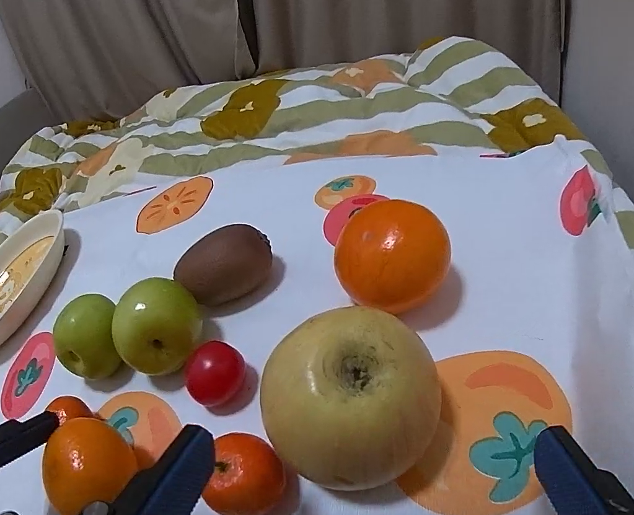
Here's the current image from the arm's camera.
**Question:** What is the depth value of the spot at pixel (550, 365) (centimeters)? Tell me briefly.
**Answer:** It's about 15.7 centimetres away.

**Question:** Camera-to-spot at pixel (262, 152) range (centimeters)? Tell me briefly.
**Answer:** Estimated at 78.1 centimetres.

**Question:** Say which is more distant from the camera: the spot at pixel (123, 109) or the spot at pixel (43, 338). Tell me briefly.
**Answer:** The spot at pixel (123, 109).

